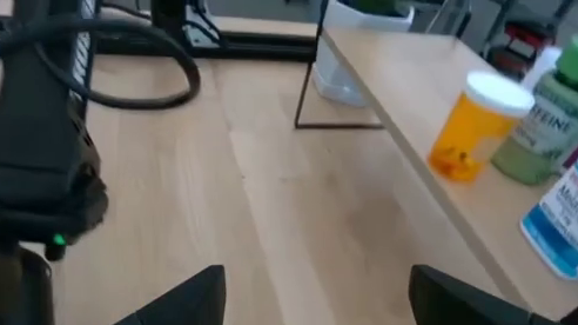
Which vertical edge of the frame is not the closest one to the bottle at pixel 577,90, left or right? left
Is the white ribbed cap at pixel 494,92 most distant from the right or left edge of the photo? left
